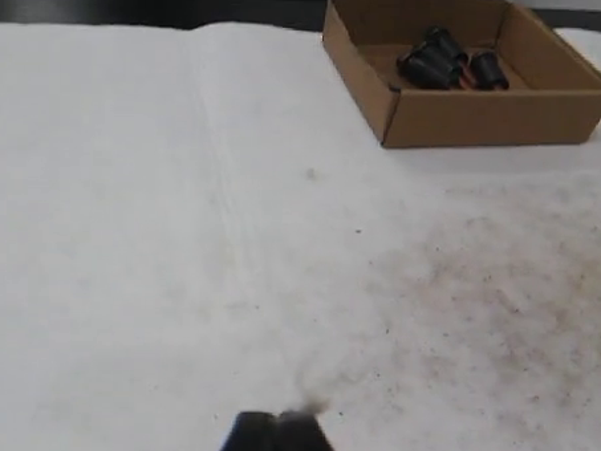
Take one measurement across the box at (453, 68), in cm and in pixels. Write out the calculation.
Actual size ≈ 17.6 cm
Edges: (337, 68), (595, 68)
Size in pixels = 595 - 337 = 258 px
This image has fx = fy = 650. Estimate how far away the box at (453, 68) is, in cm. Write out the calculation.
Depth = focal length × actual size / size in pixels = 650 × 17.6 / 258 = 44.3 cm
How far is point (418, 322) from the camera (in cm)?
31.0
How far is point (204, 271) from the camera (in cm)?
31.7
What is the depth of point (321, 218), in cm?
35.9
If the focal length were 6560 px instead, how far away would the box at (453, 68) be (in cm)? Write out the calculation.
Depth = focal length × actual size / size in pixels = 6560 × 17.6 / 258 = 447.5 cm
